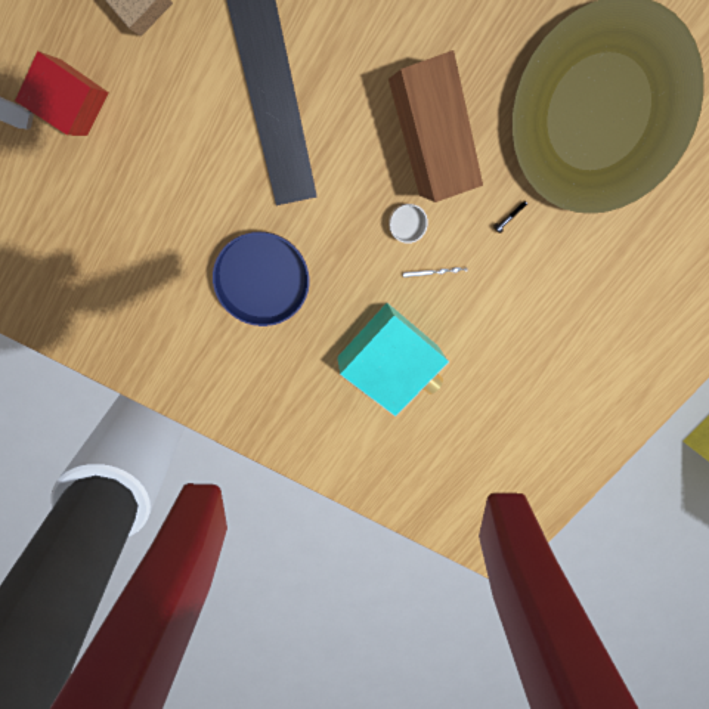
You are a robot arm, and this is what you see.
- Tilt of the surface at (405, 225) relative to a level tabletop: 0 degrees
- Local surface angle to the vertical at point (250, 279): 90 degrees
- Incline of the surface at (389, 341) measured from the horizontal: 0 degrees
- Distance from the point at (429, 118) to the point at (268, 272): 17 cm
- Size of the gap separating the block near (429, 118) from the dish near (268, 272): 11 cm
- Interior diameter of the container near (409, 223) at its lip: 3 cm
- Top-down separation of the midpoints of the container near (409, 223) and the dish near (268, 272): 13 cm
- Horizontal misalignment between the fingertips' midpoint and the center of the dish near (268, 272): 5 cm
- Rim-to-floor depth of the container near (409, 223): 1 cm
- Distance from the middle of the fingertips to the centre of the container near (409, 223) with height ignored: 8 cm
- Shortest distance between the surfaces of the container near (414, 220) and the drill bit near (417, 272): 3 cm
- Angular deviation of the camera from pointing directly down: 23 degrees
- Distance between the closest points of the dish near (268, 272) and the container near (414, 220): 7 cm
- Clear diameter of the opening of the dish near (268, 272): 8 cm
